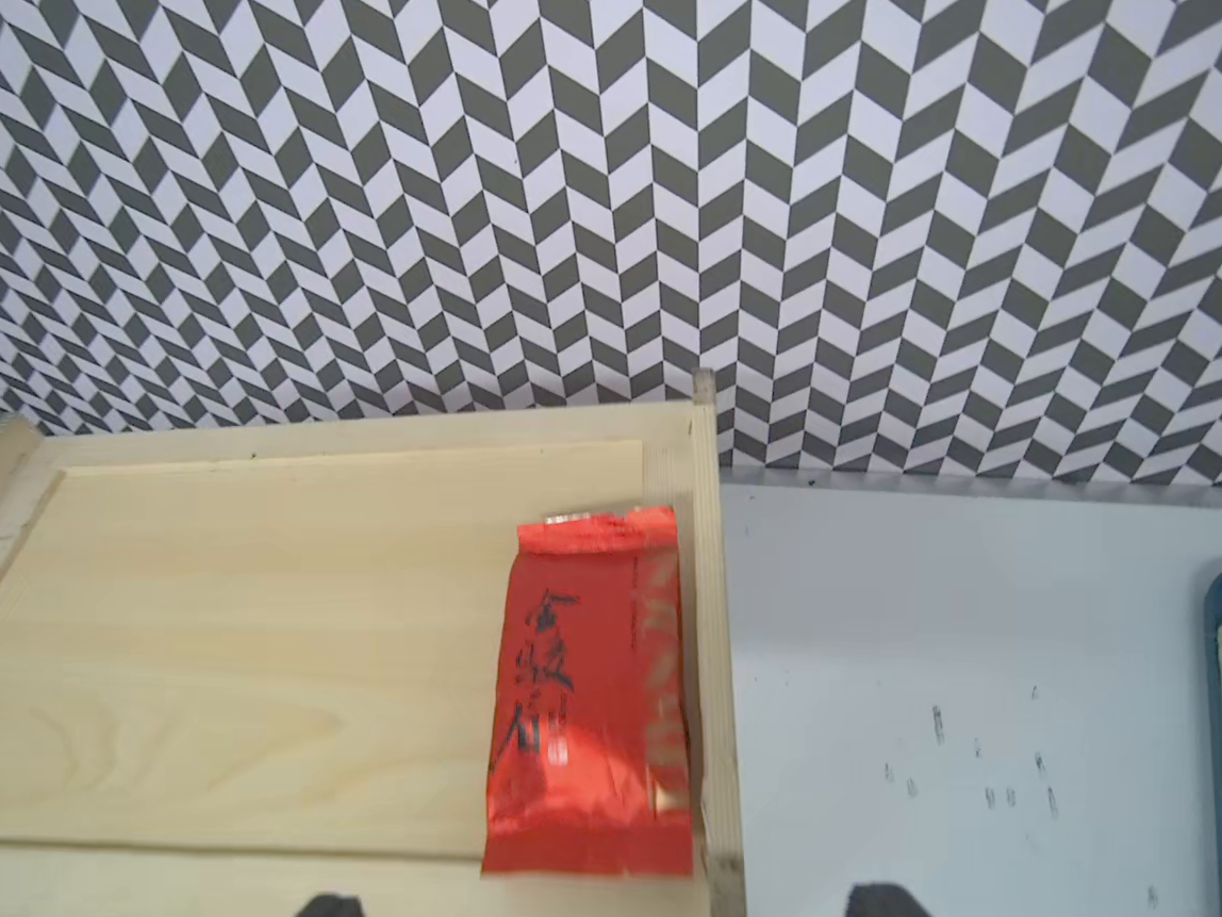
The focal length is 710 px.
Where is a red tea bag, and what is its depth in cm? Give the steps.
Pixel: (587, 789)
Edges: (588, 872), (594, 514)
Size in the image = sqrt((594 - 588)^2 + (872 - 514)^2) = 358 px
Physical size ≈ 9.9 cm
Distance = focal length * physical size / size in the image = 710 * 9.9 / 358 = 19.6 cm
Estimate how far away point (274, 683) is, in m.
0.239
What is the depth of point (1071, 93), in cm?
32.9
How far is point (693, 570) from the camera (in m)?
0.215
